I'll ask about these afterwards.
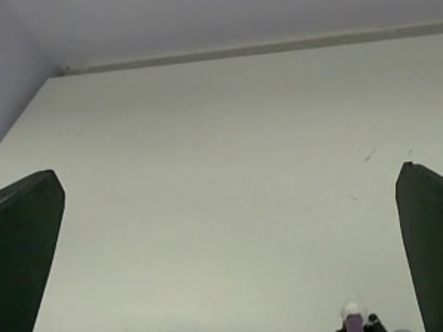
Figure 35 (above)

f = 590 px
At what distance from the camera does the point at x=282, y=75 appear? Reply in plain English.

Measured from the camera, the point at x=282, y=75 is 75.6 cm away.

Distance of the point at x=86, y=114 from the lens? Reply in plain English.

The point at x=86, y=114 has a depth from the camera of 90.6 cm.

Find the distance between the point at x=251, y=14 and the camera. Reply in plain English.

The camera sees the point at x=251, y=14 at a depth of 83.5 cm.

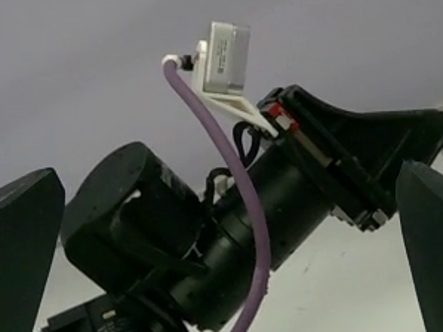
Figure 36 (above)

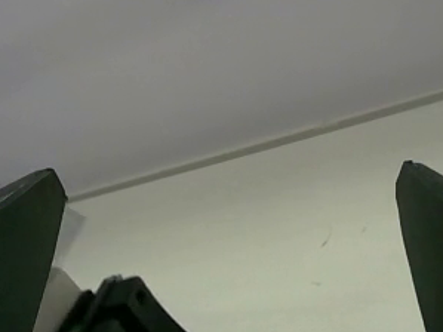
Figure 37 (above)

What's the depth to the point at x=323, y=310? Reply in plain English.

The camera sees the point at x=323, y=310 at a depth of 57.3 cm.

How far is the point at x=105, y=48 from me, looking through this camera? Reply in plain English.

The point at x=105, y=48 sits 82.7 cm from the camera.

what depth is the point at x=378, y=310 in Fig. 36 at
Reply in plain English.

The depth of the point at x=378, y=310 in Fig. 36 is 56.5 cm.

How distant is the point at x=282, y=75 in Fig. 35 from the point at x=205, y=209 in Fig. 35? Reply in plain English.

In the real scene, the point at x=205, y=209 in Fig. 35 and the point at x=282, y=75 in Fig. 35 are separated by 21.4 cm, point to point.

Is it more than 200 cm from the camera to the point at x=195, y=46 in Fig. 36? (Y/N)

N

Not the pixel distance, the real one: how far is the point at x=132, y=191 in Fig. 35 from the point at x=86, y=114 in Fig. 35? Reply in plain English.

The distance from the point at x=132, y=191 in Fig. 35 to the point at x=86, y=114 in Fig. 35 is 22.4 cm.

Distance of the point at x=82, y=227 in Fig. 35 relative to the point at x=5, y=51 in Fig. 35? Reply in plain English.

The distance of the point at x=5, y=51 in Fig. 35 from the point at x=82, y=227 in Fig. 35 is about 42.5 cm.

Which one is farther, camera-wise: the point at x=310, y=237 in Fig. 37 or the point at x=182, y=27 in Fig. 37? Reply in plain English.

Of the point at x=310, y=237 in Fig. 37 and the point at x=182, y=27 in Fig. 37, the more remote from the camera is the point at x=182, y=27 in Fig. 37.

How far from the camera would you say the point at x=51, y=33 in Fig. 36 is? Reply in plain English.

The point at x=51, y=33 in Fig. 36 is at a depth of 79.9 cm.

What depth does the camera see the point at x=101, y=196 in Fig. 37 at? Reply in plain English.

Seen from the camera, the point at x=101, y=196 in Fig. 37 lies at a depth of 97.0 cm.

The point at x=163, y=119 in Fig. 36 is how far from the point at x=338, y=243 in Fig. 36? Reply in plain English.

The Euclidean distance from the point at x=338, y=243 in Fig. 36 to the point at x=163, y=119 in Fig. 36 measures 33.9 cm.

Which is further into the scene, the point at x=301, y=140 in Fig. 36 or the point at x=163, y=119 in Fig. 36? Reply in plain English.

Of the point at x=301, y=140 in Fig. 36 and the point at x=163, y=119 in Fig. 36, the more remote from the camera is the point at x=163, y=119 in Fig. 36.

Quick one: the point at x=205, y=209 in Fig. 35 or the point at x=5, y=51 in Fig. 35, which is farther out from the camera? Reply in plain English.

Of the point at x=5, y=51 in Fig. 35 and the point at x=205, y=209 in Fig. 35, the one with the larger depth is the point at x=5, y=51 in Fig. 35.

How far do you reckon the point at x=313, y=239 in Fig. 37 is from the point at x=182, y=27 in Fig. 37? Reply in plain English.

The actual distance between the point at x=313, y=239 in Fig. 37 and the point at x=182, y=27 in Fig. 37 is close to 33.2 cm.

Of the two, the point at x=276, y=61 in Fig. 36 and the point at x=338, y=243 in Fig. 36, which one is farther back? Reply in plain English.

Of the point at x=276, y=61 in Fig. 36 and the point at x=338, y=243 in Fig. 36, the one farther from the camera is the point at x=276, y=61 in Fig. 36.

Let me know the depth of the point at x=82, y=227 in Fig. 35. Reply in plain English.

The z-distance from the camera to the point at x=82, y=227 in Fig. 35 is 73.7 cm.

